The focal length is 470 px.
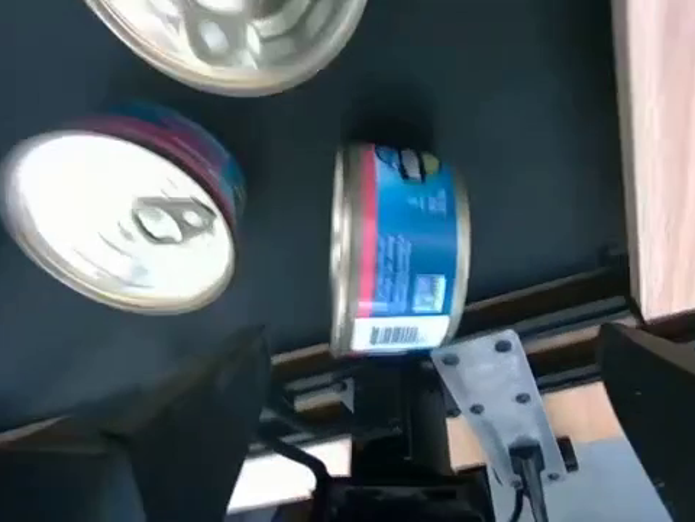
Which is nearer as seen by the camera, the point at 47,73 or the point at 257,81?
the point at 257,81

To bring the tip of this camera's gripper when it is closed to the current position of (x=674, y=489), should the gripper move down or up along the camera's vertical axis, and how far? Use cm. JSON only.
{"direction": "down", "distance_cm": 2.1}

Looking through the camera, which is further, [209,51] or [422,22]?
[422,22]

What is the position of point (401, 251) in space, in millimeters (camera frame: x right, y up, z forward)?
(18, 3, 152)

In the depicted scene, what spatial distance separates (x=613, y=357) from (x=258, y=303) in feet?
0.689

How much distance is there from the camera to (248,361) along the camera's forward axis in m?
0.103

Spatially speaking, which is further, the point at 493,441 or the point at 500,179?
the point at 493,441

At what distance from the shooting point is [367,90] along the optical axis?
0.191 metres

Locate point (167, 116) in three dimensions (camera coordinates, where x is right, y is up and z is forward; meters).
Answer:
(-0.072, 0.058, 0.197)

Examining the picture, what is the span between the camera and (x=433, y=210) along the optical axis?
0.156 metres

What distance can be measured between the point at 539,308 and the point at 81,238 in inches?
8.60

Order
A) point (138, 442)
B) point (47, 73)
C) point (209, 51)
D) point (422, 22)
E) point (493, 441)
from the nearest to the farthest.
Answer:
point (138, 442) < point (209, 51) < point (422, 22) < point (47, 73) < point (493, 441)

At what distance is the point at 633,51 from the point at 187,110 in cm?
16.8

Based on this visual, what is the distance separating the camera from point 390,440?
8.93 inches

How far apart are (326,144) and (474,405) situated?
18.5cm

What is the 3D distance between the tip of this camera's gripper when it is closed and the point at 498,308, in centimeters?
16.0

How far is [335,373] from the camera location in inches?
11.05

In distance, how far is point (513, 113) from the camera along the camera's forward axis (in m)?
0.191

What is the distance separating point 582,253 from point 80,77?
0.794 feet

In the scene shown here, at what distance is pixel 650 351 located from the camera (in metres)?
0.083

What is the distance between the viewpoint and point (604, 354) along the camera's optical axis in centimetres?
9.9

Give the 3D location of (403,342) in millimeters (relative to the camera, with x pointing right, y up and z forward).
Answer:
(20, -29, 168)

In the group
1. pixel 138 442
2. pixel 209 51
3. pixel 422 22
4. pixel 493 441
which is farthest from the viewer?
pixel 493 441

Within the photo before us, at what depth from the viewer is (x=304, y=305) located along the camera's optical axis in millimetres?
274

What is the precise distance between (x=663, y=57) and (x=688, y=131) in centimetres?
2.9

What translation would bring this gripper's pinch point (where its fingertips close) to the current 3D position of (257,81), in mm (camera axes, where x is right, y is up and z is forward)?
(-49, 75, 43)

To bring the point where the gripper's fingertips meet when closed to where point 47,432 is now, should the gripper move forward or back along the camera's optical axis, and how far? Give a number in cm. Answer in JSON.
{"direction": "back", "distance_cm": 4.4}
